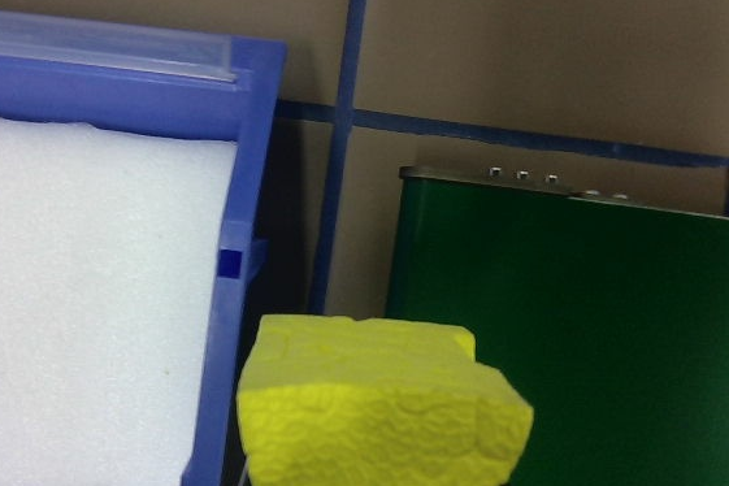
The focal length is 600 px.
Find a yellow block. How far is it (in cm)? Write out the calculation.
Location: (380, 458)
Endpoints: (242, 444), (525, 444)
Size in the image = 525 - 242 = 283 px
True size ≈ 6.1 cm
Distance from the camera = focal length × true size / size in the image = 600 × 6.1 / 283 = 12.9 cm
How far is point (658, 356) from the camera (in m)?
0.29
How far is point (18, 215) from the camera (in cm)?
32.0
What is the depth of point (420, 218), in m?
0.29
